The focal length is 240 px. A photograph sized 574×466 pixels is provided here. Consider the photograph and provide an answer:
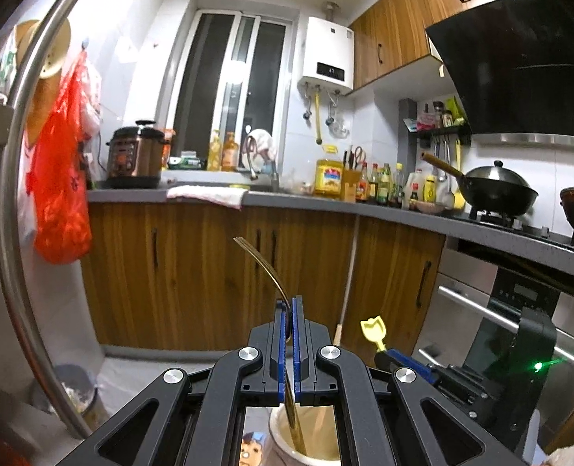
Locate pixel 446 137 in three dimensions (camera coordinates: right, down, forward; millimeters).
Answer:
(872, -540, 1058)

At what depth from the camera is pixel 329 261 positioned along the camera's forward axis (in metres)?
1.052

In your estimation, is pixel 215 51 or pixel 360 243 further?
pixel 215 51

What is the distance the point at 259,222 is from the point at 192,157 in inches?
29.78

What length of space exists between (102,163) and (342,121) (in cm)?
145.9

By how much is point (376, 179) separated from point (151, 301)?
1269 mm

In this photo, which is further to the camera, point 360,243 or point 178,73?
point 178,73

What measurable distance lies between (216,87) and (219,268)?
49.41 inches

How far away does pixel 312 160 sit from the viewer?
4.851 ft

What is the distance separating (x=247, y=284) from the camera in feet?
3.156

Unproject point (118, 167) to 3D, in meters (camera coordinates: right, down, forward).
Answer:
(-0.675, -0.273, 0.782)

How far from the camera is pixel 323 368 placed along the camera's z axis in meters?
0.071

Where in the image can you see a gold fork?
(265, 267)

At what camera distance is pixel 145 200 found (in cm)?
76.5

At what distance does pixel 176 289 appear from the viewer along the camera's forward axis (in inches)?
34.50

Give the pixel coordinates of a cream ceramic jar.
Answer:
(287, 464)

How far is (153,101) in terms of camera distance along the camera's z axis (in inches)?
41.66

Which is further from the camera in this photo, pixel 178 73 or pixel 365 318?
pixel 178 73

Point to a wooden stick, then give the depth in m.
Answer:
(321,422), 0.152 m

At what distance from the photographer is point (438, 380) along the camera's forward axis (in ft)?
0.493
